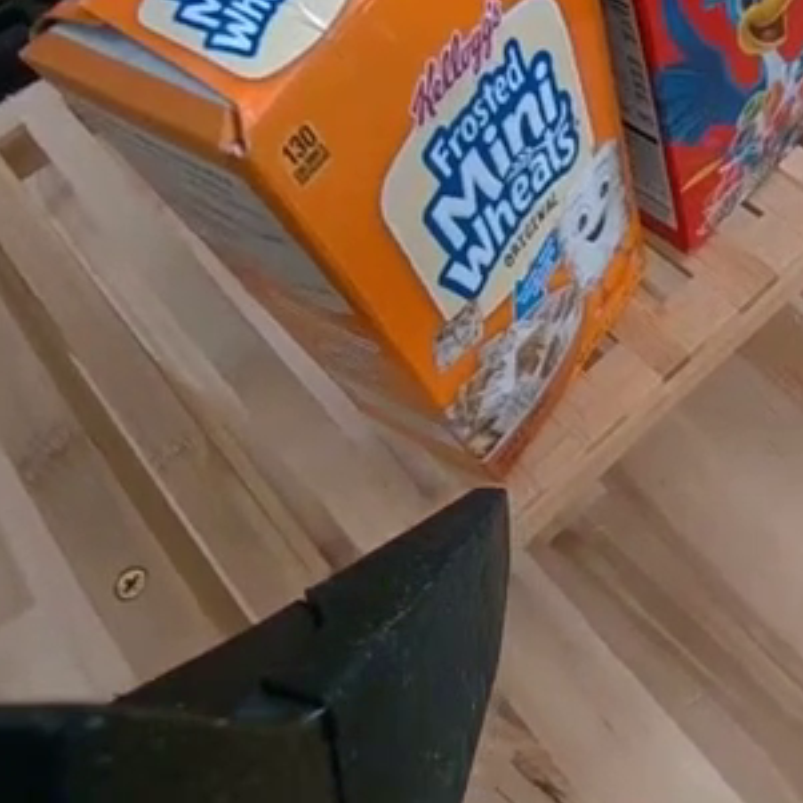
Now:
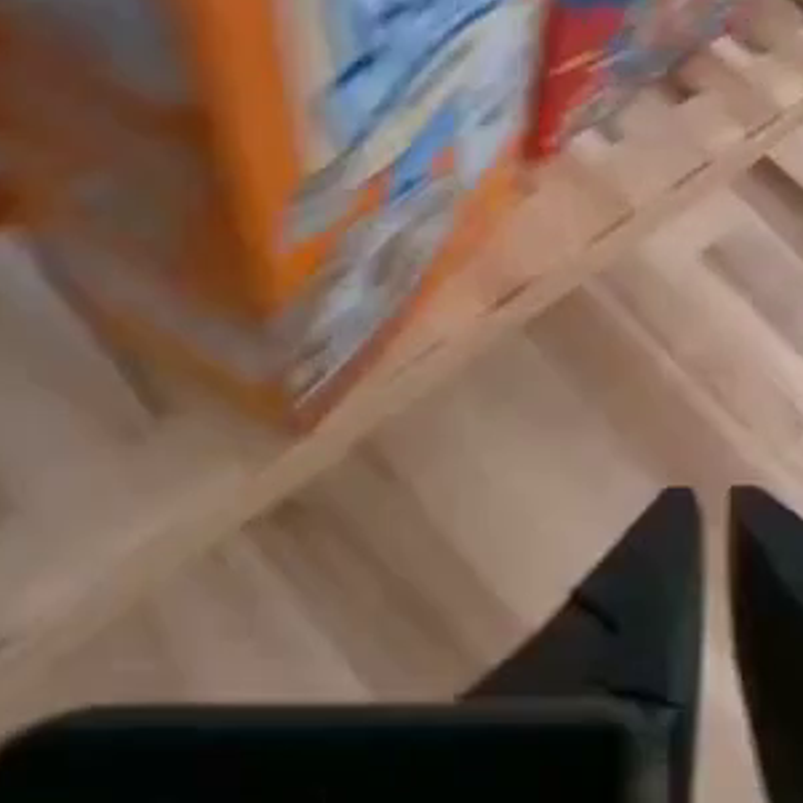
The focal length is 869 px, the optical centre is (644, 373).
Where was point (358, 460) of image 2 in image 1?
[612, 486]
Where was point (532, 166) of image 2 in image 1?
[687, 253]
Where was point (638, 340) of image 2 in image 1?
out of view
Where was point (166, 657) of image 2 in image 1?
hidden
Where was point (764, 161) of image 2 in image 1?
out of view
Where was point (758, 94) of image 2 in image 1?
out of view
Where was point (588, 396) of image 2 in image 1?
out of view
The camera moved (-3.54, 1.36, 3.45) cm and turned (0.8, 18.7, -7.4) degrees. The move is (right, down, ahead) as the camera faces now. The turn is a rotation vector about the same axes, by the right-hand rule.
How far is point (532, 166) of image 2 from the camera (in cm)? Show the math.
Same point in image 1: (687, 253)
Lens distortion: small
Corrected for the turn = (687, 253) rotated by (-0.8, -18.7, 7.4) degrees = (413, 249)
Disparity in x = 413 − 532 = -119 px
Pixels from centre = 413 − 644 = -231 px
Depth = (focal length × move right − pixels from centre × move ahead) / disparity = (869 × (-3.54) − (-231) × 3.45) / (-119) = (-3076.26 − (-796.95)) / (-119) = -2279.31 / (-119) = 19.2 cm
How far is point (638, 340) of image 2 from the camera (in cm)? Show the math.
Same point in image 1: out of view, so can't triangulate
Depth ≈ 37.7 cm
